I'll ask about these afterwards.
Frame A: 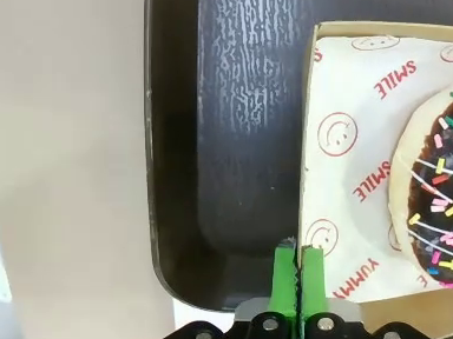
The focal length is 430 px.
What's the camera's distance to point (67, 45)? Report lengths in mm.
About 431 millimetres from the camera.

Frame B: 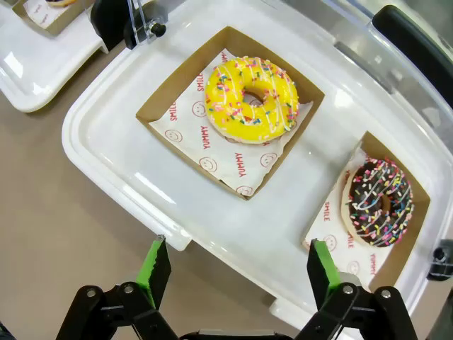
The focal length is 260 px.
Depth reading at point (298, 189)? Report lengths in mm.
The depth is 258 millimetres.

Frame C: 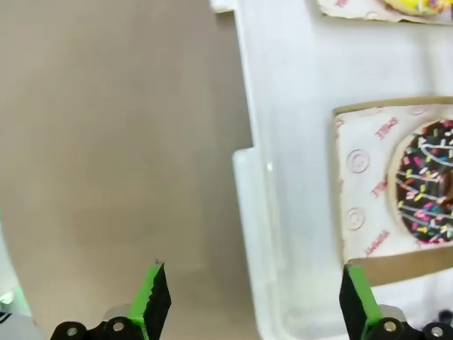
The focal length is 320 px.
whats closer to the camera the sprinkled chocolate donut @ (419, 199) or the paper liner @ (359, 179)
Closer: the sprinkled chocolate donut

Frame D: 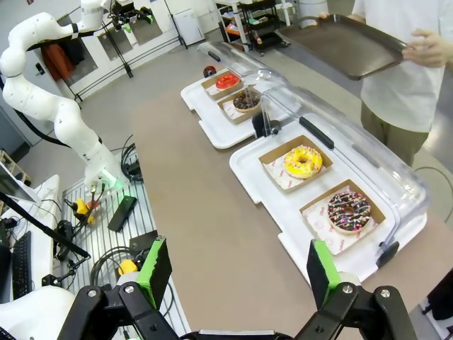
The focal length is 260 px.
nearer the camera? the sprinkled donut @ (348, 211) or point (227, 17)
The sprinkled donut @ (348, 211) is closer to the camera.

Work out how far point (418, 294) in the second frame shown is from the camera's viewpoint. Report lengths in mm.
That's 237 millimetres.

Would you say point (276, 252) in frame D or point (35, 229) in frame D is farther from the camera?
The more distant is point (35, 229) in frame D.

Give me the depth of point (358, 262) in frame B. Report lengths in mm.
Roughly 254 millimetres.

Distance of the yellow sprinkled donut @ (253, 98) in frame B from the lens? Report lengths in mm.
It's about 257 millimetres away.

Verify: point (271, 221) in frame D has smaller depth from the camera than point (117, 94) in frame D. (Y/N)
Y

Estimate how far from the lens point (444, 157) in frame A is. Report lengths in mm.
Around 167 millimetres.

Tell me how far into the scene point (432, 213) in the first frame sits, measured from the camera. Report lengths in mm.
Its depth is about 173 millimetres.

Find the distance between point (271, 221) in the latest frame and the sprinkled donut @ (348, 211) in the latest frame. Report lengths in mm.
That's roughly 175 millimetres.

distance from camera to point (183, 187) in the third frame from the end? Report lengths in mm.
About 245 millimetres from the camera.

